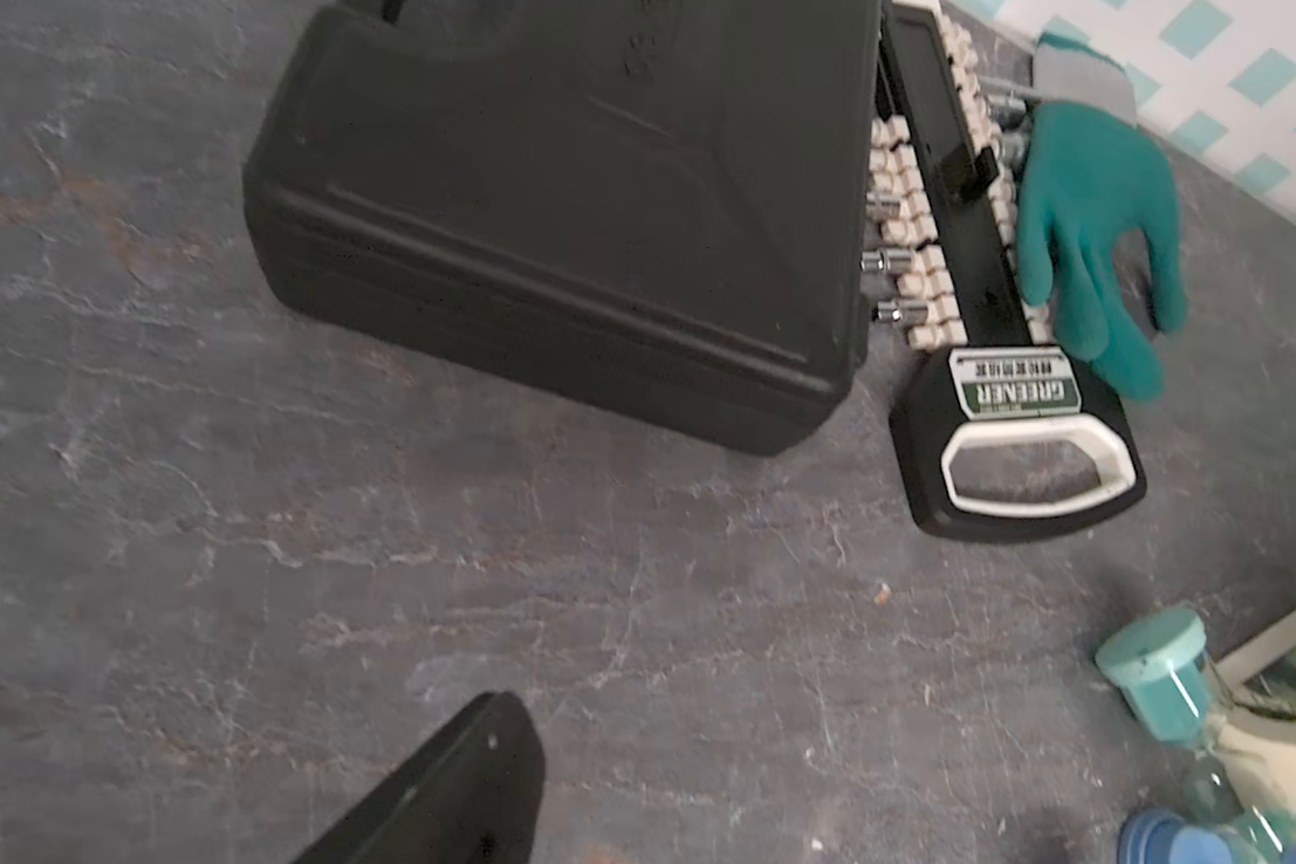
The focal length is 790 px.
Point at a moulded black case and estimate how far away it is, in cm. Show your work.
Position in the image: (567, 192)
Opposite edges: (333, 4), (865, 171)
Span in pixels = √((865 − 333)² + (171 − 4)²) = 558 px
Real span ≈ 18.7 cm
Depth = focal length × real span / span in pixels = 790 × 18.7 / 558 = 26.5 cm
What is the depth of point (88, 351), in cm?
23.8
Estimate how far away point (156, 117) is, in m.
0.28
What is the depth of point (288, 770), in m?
0.23
